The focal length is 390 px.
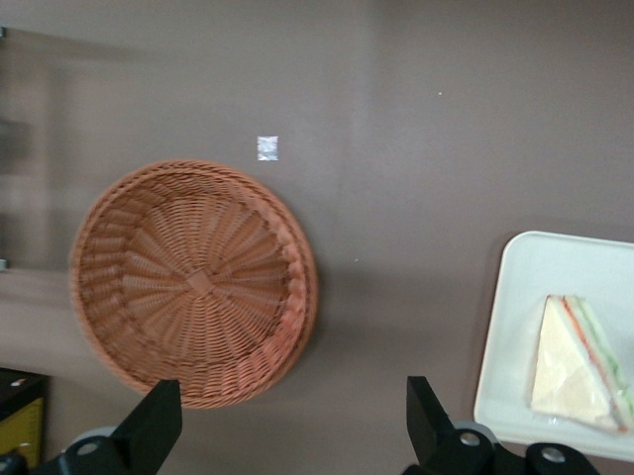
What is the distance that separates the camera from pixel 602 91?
439mm

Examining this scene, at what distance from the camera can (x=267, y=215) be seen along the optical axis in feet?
1.450

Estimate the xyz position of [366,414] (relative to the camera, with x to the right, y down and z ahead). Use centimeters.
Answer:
(6.0, 22.3, 50.0)

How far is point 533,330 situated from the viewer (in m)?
0.470

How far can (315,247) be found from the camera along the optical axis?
0.481m

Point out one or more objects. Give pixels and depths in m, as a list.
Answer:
- foil scrap (267, 147): 0.473 m
- cream tray (515, 327): 0.470 m
- sandwich (580, 367): 0.464 m
- reddish-brown wicker basket (188, 282): 0.485 m

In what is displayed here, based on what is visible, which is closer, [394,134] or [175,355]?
[394,134]

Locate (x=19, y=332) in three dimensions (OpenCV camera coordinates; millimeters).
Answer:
(-414, 122, 526)

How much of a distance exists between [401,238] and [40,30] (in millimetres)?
521

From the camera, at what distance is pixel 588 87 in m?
0.439

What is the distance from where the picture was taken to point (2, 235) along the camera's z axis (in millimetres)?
513

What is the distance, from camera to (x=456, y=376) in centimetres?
48.6

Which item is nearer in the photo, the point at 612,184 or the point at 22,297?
the point at 612,184

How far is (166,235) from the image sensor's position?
0.483 meters

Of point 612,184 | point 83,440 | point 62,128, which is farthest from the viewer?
point 62,128

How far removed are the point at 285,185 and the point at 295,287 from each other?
0.126m

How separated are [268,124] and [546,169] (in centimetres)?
33.6

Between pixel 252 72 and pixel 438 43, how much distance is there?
0.223 m
